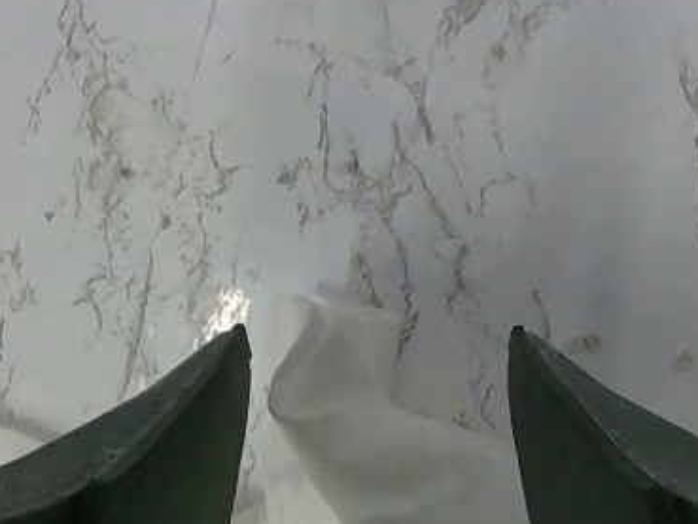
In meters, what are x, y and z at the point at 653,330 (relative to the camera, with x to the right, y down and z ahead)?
(0.081, 0.018, 0.193)

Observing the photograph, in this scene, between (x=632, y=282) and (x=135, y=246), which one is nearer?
(x=632, y=282)

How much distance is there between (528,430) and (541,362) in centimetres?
1.5

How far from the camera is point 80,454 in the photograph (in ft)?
0.30

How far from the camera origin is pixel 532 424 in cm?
12.6

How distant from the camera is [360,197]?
8.16 inches

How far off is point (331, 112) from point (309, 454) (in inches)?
3.70

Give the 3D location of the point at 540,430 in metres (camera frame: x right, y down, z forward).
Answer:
(0.031, 0.027, 0.119)

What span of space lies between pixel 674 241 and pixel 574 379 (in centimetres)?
9.6

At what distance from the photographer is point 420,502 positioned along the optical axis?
200 mm

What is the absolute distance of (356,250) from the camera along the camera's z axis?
0.21 m

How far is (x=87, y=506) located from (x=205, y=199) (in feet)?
0.49

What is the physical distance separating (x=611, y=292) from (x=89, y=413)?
6.10 inches

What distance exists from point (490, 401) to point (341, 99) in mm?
94

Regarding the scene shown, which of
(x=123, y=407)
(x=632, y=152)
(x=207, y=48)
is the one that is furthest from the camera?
(x=207, y=48)

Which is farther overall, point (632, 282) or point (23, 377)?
point (23, 377)

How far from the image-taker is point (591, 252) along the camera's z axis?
196mm

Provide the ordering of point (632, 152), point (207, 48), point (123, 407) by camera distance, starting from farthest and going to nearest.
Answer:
point (207, 48) > point (632, 152) > point (123, 407)

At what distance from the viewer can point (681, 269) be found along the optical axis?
0.19 m

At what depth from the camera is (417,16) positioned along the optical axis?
0.20m

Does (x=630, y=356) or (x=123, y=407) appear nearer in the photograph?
(x=123, y=407)

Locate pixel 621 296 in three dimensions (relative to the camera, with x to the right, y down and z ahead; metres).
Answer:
(0.073, 0.009, 0.195)

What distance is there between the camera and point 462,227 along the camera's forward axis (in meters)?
0.20
